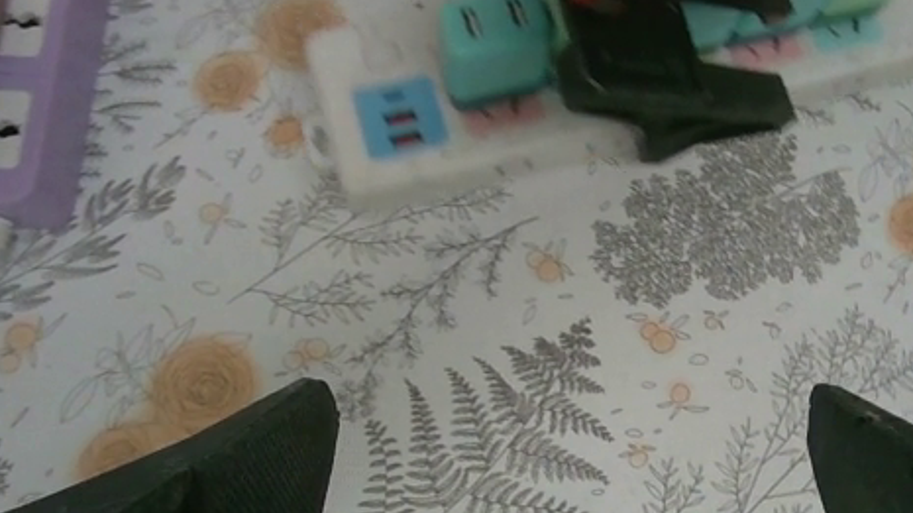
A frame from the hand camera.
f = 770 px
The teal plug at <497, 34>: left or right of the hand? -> Left
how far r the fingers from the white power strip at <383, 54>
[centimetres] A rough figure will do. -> Approx. 25 cm
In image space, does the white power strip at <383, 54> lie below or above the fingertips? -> Above
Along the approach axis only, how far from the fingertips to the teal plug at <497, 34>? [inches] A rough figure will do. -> Approx. 7 in
